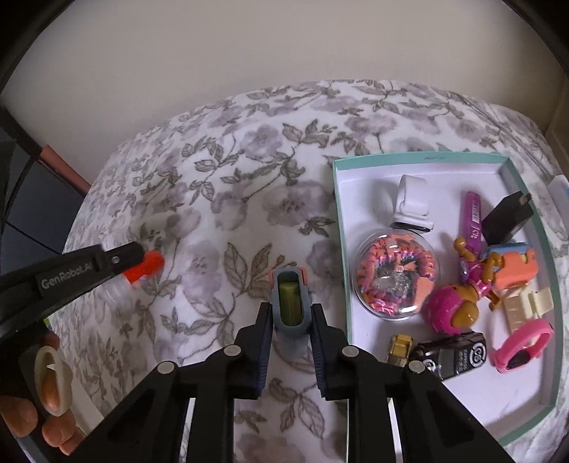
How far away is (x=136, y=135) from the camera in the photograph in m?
0.582

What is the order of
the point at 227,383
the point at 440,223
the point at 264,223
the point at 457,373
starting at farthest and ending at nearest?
the point at 264,223
the point at 440,223
the point at 457,373
the point at 227,383

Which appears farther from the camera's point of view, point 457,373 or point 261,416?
point 261,416

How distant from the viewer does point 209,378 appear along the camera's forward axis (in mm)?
57

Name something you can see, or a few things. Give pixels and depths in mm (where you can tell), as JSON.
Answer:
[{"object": "box", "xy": [341, 250]}, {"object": "tube", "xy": [147, 268], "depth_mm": 148}, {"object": "blanket", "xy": [231, 185], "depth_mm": 279}]

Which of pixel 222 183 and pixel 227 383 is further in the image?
pixel 222 183

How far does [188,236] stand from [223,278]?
0.281 ft

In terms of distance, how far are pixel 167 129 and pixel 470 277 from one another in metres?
0.645

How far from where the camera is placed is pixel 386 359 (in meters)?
0.129

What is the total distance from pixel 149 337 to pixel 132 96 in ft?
2.233

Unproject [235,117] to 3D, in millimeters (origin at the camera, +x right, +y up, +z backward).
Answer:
(-92, 214, -367)

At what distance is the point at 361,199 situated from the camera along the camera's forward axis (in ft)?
0.692

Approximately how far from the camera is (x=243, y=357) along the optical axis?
0.070 m

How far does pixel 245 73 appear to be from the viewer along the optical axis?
0.383 m

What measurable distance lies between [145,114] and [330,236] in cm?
69.1

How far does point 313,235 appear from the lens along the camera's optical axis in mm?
211

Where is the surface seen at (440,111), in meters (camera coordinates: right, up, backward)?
(0.238, 0.194, -0.240)

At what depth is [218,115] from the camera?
0.395 meters
